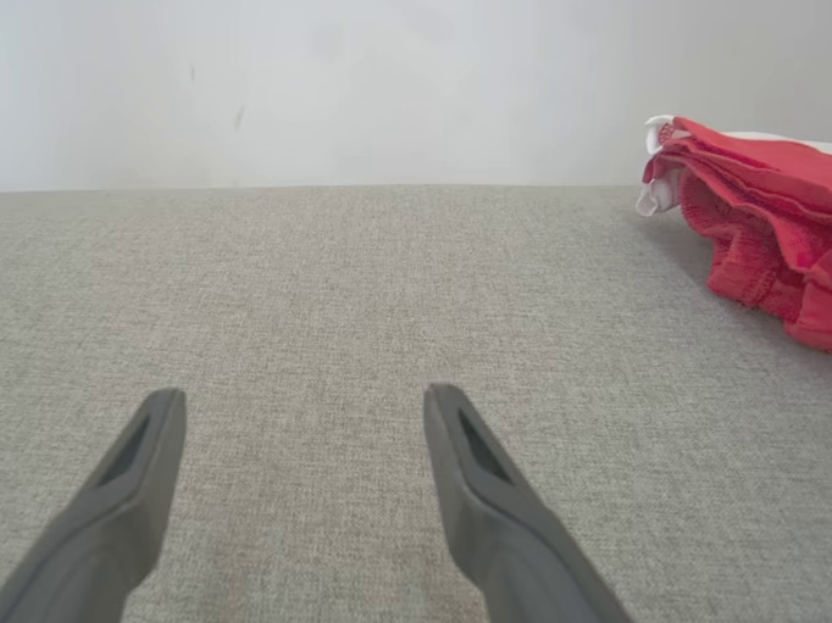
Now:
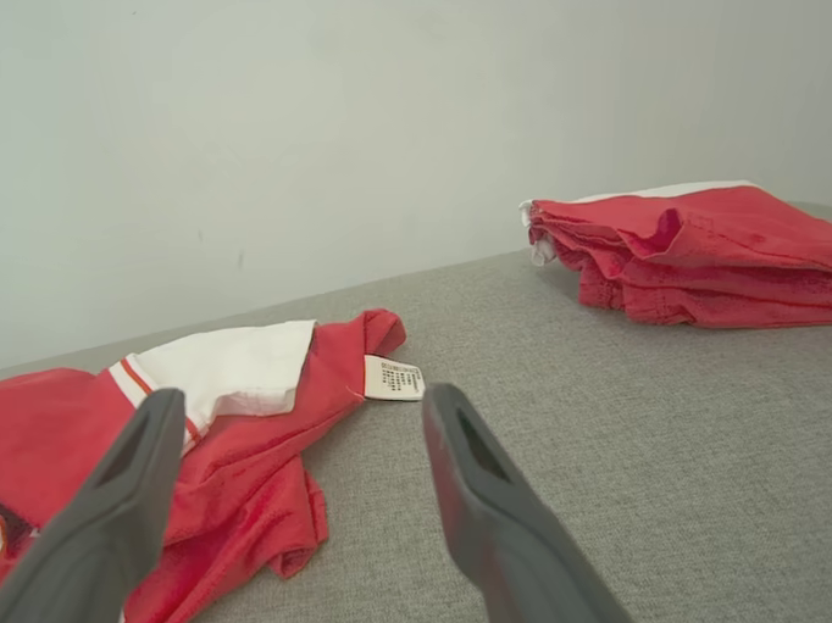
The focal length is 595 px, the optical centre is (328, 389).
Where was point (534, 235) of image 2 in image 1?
[655, 170]
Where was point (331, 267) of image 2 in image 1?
[351, 152]
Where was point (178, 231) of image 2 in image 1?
[164, 58]
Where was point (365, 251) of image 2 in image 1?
[398, 141]
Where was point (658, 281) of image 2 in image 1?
out of view
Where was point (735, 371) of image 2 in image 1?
out of view
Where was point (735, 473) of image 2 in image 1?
out of view
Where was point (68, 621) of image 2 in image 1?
on the gripper
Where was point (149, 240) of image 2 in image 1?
[124, 64]
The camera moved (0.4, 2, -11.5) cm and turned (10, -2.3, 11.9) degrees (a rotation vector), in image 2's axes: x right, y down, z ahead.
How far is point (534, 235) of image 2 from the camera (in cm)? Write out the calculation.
In image 1: (655, 170)
Lens distortion: small
Without the rotation = (655, 170) rotated by (-10, 2.3, -11.9) degrees = (627, 216)
Disparity in x = 627 - 534 = 93 px
Pixels from centre = 627 - 328 = 299 px
Depth = (focal length * move right - pixels from centre * move ahead) / disparity = (595 * 0.4 - 299 * (-11.5)) / 93 = (238 - (-3438.5)) / 93 = 3676.5 / 93 = 39.5 cm
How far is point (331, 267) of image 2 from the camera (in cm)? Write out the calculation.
In image 1: (351, 152)
Lens distortion: small
Without the rotation = (351, 152) rotated by (-10, 2.3, -11.9) degrees = (337, 263)
Disparity in x = 337 - 331 = 6 px, too small to triangulate
Depth by eye: about 63.6 cm
